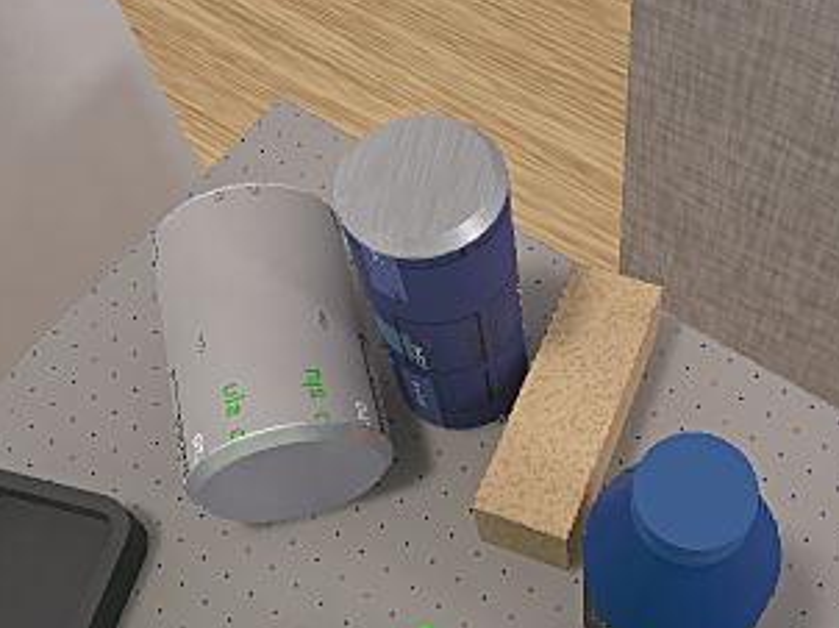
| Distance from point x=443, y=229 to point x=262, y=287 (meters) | 0.096 |
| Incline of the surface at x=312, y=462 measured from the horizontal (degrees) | 90 |
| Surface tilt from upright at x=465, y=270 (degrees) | 0 |
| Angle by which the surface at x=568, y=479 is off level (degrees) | 1 |
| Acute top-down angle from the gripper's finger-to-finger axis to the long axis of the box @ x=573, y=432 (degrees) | 71 |
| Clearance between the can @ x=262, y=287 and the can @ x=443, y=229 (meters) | 0.006 |
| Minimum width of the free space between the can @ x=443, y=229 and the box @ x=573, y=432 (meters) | 0.006 |
